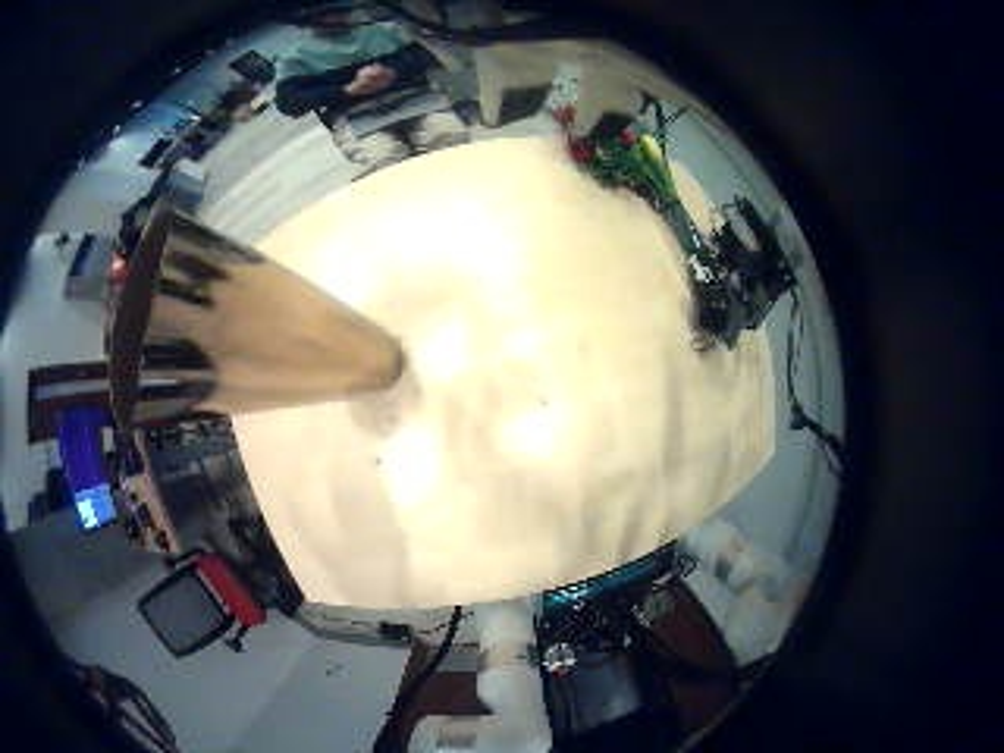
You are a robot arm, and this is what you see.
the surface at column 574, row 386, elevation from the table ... 0.000 m
